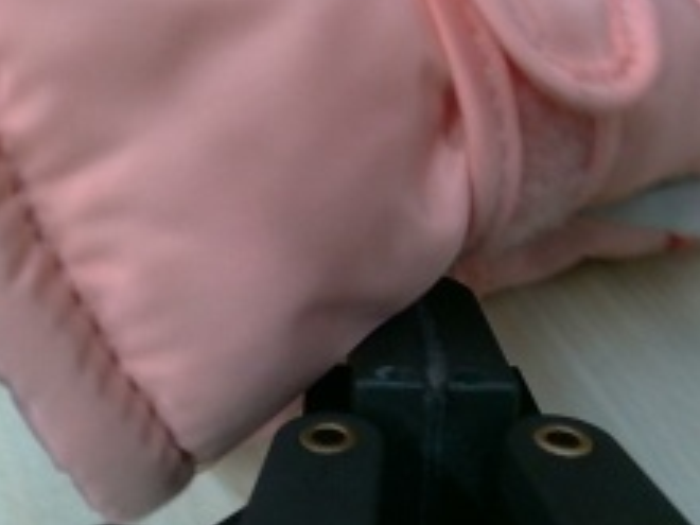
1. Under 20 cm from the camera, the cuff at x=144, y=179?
yes
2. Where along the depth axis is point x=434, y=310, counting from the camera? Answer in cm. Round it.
approximately 9 cm
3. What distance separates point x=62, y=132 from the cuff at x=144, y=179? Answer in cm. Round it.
approximately 1 cm
